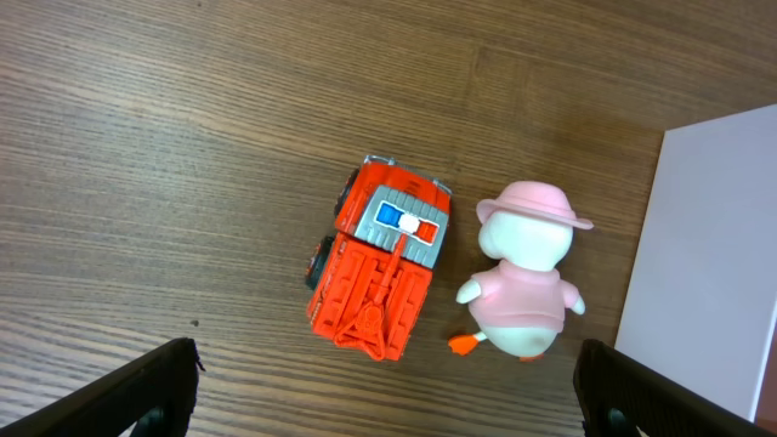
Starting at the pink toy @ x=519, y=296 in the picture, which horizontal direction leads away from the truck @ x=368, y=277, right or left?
right

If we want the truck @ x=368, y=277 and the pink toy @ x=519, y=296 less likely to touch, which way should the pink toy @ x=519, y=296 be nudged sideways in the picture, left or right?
right

